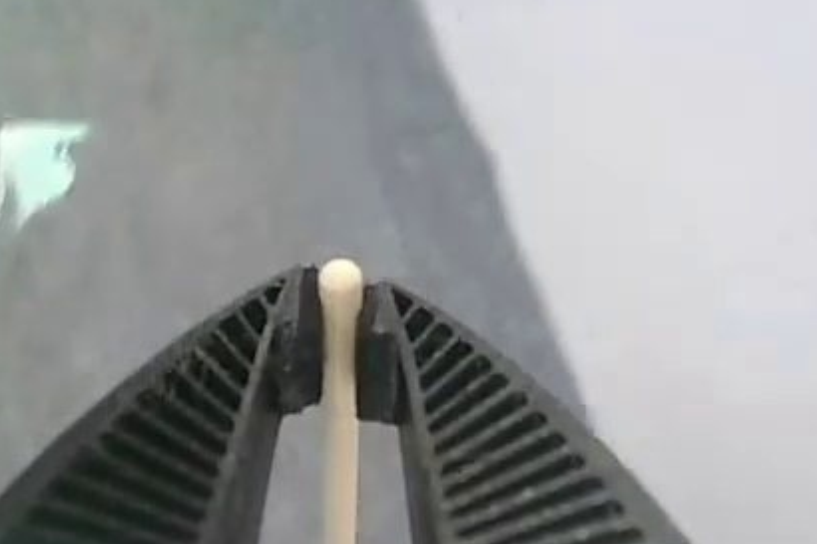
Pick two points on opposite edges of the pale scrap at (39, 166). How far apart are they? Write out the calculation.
Real span ≈ 3.9 cm
Opposite edges: (39, 120), (39, 210)
Span in the image = 210 - 120 = 90 px
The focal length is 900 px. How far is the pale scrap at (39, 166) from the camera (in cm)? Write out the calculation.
Depth = focal length * real span / span in the image = 900 * 3.9 / 90 = 39.0 cm
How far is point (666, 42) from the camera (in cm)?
45.2
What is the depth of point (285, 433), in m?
0.38
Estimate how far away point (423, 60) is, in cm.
53.7
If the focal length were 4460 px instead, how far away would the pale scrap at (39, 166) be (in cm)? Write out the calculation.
Depth = focal length * real span / span in the image = 4460 * 3.9 / 90 = 193.3 cm
